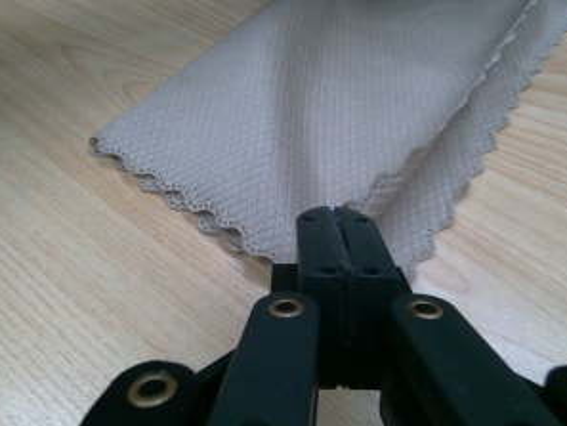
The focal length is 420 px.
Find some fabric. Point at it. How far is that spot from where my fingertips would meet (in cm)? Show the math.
Where the fingertips would meet: at (329, 253), depth ≈ 11.2 cm
Fabric: at (338, 109), depth ≈ 16.4 cm
Ahead = object depth - fingertip depth = 16.4 - 11.2 = 5.2 cm
Right of the fingertips ≈ 0.8 cm
Down from the fingertips ≈ -5.4 cm
Total distance = √(ahead² + right² + down²) = √(5.2² + 0.8² + (-5.4)²) = 7.5 cm
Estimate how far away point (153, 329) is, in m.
0.12
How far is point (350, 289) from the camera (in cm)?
7.6
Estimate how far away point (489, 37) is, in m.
0.19
